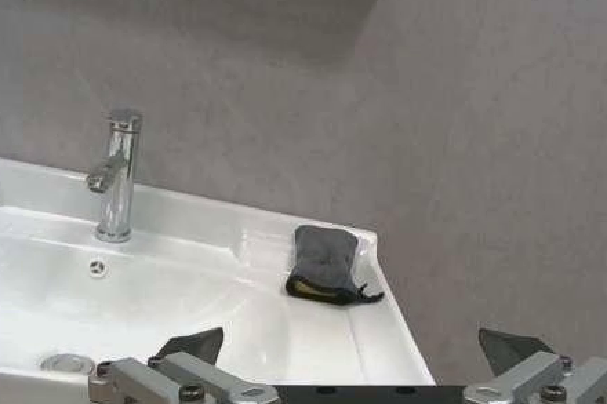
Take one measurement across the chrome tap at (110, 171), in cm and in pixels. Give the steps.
Real size ~ 18.8 cm
Edges: (104, 240), (117, 111)
Size in pixels = sqrt((117 - 104)**2 + (240 - 111)**2) = 130 px
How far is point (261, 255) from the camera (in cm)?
82.0
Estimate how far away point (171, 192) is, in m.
0.827
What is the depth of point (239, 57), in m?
0.787
